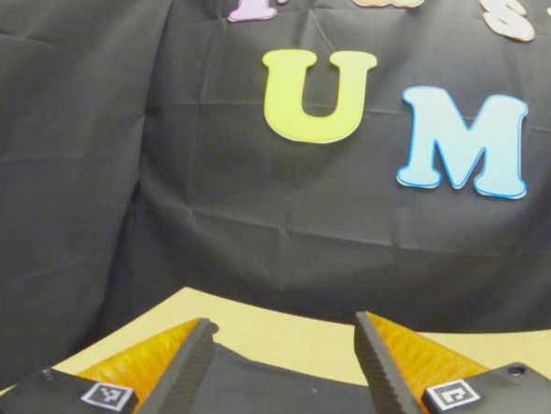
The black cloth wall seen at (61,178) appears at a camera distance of 0.873 meters.
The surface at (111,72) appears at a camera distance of 0.945 meters.
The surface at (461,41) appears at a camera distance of 0.654 meters.
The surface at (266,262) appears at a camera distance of 0.969 meters.
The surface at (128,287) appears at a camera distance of 1.280 meters.
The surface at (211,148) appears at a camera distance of 1.028 meters.
